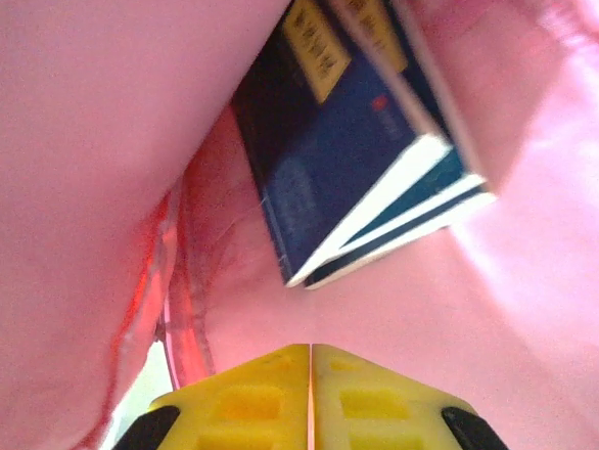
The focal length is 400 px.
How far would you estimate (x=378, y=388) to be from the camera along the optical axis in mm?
72

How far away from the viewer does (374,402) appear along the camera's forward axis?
0.073 meters

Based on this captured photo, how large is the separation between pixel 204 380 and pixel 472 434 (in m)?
0.045

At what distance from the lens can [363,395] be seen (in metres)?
0.072

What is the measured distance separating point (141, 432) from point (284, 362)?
31 mm

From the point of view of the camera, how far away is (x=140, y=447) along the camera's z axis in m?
0.055

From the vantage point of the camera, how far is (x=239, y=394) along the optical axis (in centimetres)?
7.2

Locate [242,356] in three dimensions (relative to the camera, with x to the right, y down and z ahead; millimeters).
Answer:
(-41, 95, 293)

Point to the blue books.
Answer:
[348, 179]

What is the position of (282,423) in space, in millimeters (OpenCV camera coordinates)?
(-3, 30, 61)

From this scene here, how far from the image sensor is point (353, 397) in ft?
0.236

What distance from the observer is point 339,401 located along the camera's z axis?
68mm

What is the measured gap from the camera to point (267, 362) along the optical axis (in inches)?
3.22
